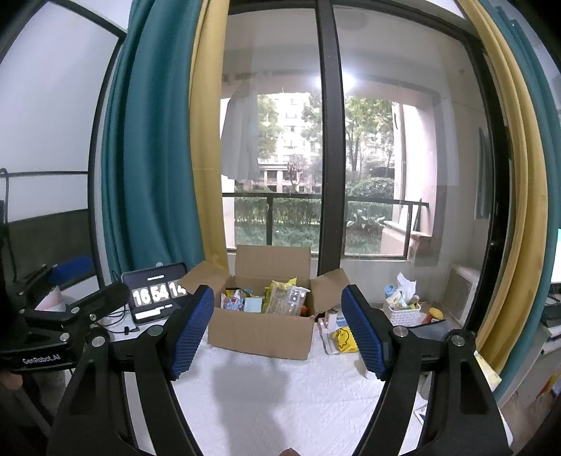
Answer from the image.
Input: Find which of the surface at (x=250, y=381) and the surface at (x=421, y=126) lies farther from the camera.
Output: the surface at (x=421, y=126)
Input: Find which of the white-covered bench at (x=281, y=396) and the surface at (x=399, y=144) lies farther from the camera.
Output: the surface at (x=399, y=144)
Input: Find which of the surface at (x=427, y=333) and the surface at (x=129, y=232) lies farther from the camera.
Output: the surface at (x=129, y=232)
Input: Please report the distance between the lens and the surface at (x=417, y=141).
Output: roughly 69.8 centimeters
